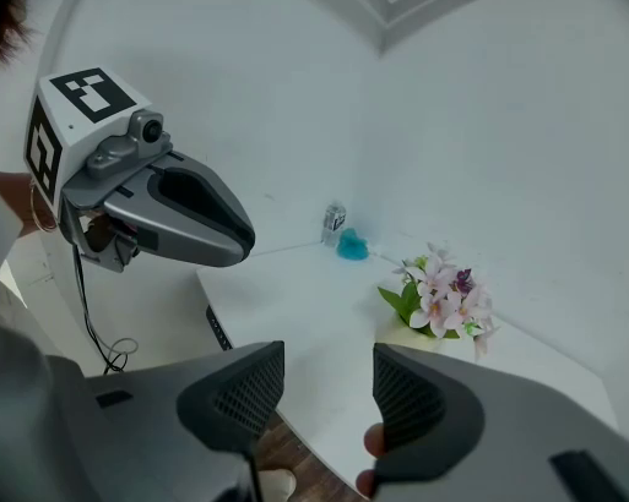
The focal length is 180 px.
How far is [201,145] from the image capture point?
37.6 cm

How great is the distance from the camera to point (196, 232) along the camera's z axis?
0.360ft

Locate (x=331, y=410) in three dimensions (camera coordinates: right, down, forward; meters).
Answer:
(0.020, 0.222, 0.207)

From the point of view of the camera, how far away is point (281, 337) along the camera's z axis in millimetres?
318

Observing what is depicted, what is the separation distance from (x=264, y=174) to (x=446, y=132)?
1.935 feet

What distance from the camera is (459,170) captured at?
1.507 ft

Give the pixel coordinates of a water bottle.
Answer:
[334,222]

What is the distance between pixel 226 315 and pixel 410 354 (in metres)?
0.359

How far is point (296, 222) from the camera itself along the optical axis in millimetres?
642

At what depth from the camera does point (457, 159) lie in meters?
0.454

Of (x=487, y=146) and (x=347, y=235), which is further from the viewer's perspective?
(x=347, y=235)

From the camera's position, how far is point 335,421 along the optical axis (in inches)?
7.56

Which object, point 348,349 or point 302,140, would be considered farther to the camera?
point 302,140

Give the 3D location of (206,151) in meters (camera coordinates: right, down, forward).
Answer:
(-0.262, -0.240, 0.389)

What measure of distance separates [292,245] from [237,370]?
0.615m

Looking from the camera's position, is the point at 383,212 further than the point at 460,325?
Yes

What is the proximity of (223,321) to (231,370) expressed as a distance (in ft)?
1.040

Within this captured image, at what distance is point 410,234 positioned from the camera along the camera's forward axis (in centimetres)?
63.0
